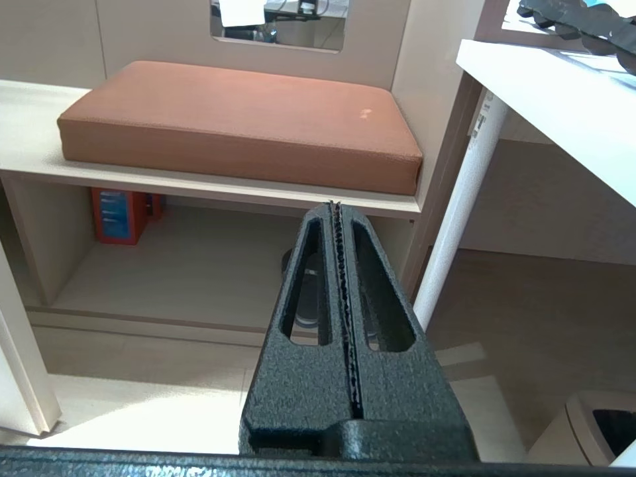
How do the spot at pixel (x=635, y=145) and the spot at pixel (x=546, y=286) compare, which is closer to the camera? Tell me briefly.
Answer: Looks like the spot at pixel (x=635, y=145).
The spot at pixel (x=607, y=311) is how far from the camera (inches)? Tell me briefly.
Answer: Estimated at 53 inches.
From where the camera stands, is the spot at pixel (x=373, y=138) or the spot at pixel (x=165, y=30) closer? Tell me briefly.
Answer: Looks like the spot at pixel (x=373, y=138).
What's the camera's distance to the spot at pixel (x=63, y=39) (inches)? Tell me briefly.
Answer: Looks like 43 inches.
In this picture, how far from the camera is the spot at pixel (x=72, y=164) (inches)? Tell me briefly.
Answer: Approximately 31 inches.
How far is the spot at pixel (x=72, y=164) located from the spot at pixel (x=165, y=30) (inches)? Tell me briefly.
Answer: Roughly 19 inches in a straight line.
